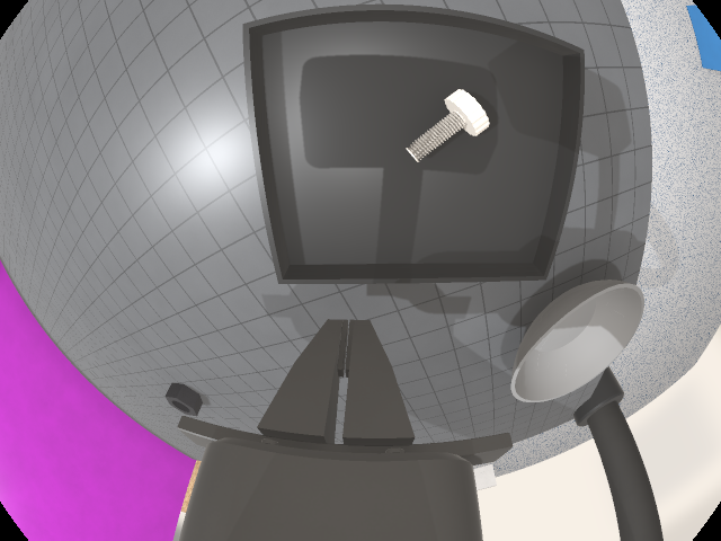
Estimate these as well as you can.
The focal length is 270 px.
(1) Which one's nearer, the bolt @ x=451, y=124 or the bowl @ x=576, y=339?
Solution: the bolt
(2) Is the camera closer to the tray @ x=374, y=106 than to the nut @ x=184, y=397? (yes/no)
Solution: yes
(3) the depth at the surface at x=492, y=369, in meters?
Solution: around 0.191 meters
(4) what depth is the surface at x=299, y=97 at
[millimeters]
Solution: around 94 millimeters
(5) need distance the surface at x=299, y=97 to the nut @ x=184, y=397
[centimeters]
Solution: around 29.9 centimeters
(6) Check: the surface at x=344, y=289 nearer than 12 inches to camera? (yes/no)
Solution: yes
